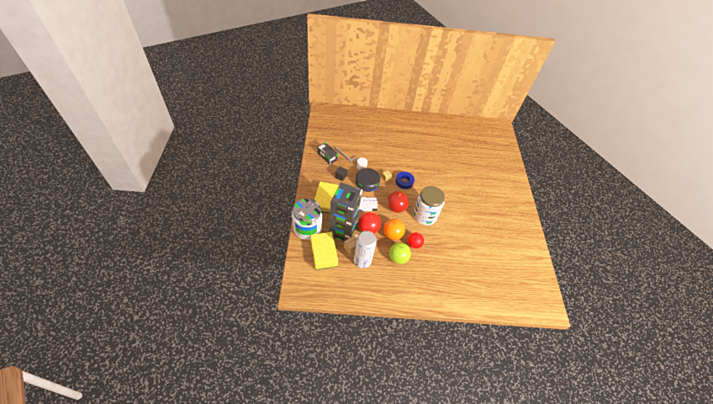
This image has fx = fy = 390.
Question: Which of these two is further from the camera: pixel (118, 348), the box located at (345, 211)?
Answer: Pixel (118, 348).

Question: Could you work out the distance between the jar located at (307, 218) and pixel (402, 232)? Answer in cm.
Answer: 29.5 centimeters.

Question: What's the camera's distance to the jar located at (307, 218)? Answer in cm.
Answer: 111.2 centimeters.

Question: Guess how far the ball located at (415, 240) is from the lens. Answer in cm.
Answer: 116.9 centimeters.

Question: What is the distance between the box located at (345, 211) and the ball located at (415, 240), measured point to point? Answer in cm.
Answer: 25.0 centimeters.

